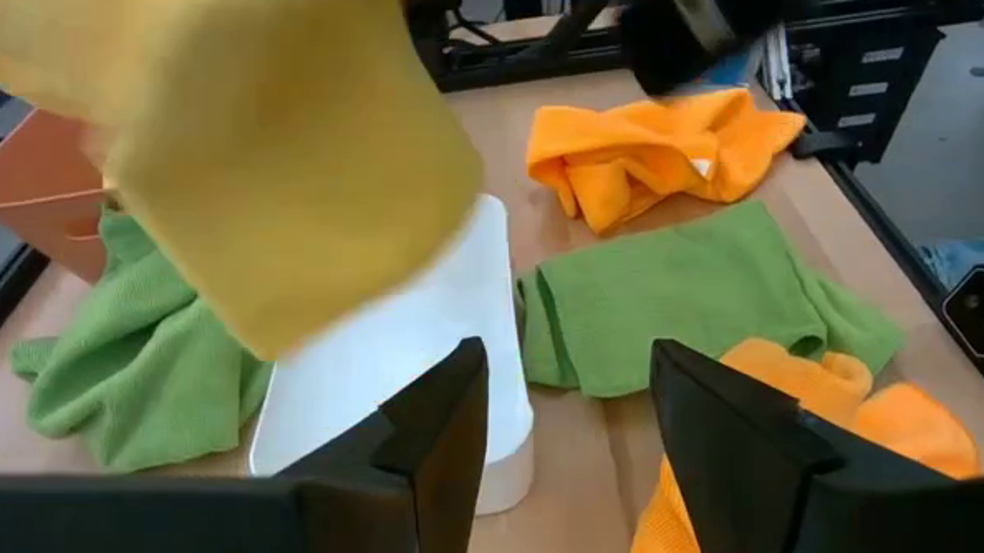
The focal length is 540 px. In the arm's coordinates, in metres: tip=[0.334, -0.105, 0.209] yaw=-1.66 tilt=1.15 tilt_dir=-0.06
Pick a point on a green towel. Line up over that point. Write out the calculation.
Green towel: at (704, 283)
Going straight down, the gripper lands: below the image
Offset right in the image ≈ 0.109 m
Offset up in the image ≈ 0.211 m
Image right, in the arm's axes = (cos(yaw), sin(yaw)) = (cos(-1.66), sin(-1.66)) = (-0.089, -0.996)
Image up, in the arm's axes = (-sin(yaw), cos(yaw)) = (0.996, -0.089)
Move = offset right * image right + offset up * image up = 0.109 * (-0.089, -0.996) + 0.211 * (0.996, -0.089) = (0.200, -0.127) m
New position = tip + move = (0.334, -0.105) + (0.200, -0.127) = (0.534, -0.232) m
Length of the move = sqrt(0.200^2 + (-0.127)^2) = 0.237 m
Lined up already (within 0.02 m)? 0.237 >= 0.02, so no
